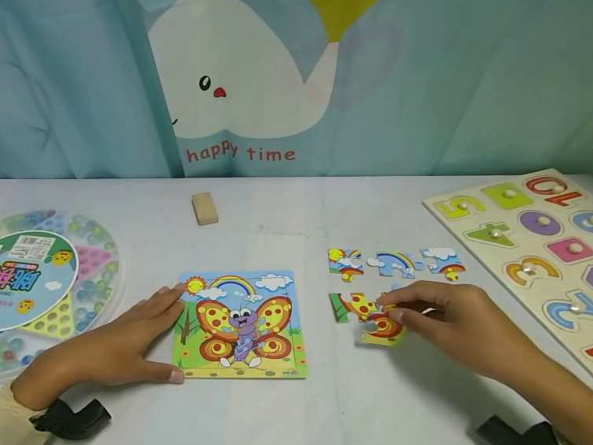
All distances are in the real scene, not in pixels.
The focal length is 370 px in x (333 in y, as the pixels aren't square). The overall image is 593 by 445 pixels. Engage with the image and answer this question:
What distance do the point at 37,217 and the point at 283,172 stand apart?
0.402 meters

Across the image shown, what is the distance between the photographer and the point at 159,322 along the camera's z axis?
15.36 inches

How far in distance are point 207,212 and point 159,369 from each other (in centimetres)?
26.0

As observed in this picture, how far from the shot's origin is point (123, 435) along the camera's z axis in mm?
342

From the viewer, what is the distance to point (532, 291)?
0.516 meters

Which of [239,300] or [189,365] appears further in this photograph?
[239,300]

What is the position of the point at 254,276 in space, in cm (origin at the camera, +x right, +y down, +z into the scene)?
(-5.5, 7.8, 48.4)

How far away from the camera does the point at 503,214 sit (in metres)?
0.604

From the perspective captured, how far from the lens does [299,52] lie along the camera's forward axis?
0.448 metres

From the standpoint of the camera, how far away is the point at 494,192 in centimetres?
63.4

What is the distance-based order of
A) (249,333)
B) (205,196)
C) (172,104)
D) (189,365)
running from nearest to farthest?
(189,365), (249,333), (172,104), (205,196)

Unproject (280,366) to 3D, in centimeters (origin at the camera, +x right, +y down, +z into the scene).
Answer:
(-1.7, 17.3, 40.6)

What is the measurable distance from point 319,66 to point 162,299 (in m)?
0.361

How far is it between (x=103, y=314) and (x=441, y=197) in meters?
0.513

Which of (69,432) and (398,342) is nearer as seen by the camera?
(69,432)

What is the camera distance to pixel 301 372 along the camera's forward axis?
407 mm

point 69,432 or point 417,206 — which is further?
point 417,206

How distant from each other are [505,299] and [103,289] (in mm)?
486

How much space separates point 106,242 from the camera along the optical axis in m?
0.487

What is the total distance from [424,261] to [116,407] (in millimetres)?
420

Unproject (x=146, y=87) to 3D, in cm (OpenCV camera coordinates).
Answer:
(-19.7, -20.0, 47.4)

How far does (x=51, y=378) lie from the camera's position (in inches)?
11.09

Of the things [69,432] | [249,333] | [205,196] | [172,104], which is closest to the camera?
[69,432]
